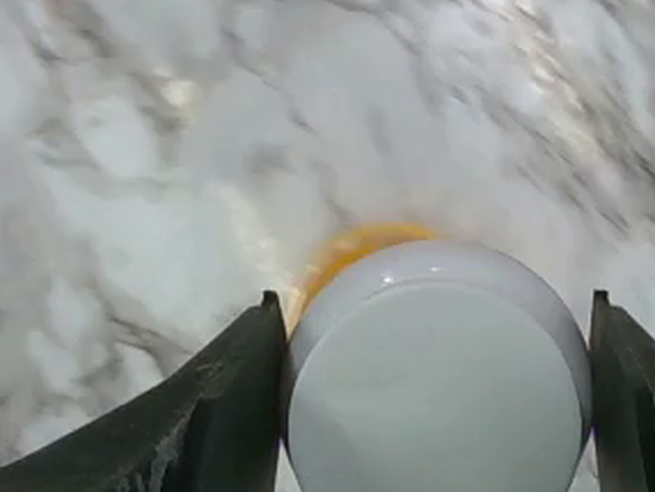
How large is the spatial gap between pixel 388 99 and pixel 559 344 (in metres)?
0.220

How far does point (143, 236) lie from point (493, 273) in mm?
244

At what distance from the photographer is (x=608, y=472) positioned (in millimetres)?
130

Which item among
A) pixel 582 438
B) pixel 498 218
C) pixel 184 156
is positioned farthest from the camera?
pixel 184 156

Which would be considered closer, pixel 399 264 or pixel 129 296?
pixel 399 264

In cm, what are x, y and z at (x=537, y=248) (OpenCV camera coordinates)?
(7.3, 0.1, 30.7)

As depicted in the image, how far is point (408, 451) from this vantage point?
0.381 ft

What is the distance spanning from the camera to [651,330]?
296 millimetres

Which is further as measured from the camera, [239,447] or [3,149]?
[3,149]

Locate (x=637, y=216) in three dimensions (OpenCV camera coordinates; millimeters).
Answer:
(107, -10, 299)

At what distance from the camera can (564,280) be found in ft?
0.998

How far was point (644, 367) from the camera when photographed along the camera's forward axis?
0.354ft

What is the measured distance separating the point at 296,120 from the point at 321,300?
214 mm

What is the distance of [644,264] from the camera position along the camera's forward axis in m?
0.297

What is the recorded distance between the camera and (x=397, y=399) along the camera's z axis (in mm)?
116

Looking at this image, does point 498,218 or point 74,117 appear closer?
point 498,218

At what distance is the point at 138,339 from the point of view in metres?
0.345

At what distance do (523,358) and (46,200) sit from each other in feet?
0.912

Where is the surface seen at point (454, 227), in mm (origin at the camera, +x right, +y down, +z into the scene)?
(45, -6, 315)

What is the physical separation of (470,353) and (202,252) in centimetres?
23.4

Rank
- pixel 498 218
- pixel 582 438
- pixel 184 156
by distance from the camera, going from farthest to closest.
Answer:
pixel 184 156, pixel 498 218, pixel 582 438

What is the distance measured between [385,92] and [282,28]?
0.047m

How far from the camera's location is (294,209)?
0.332 meters
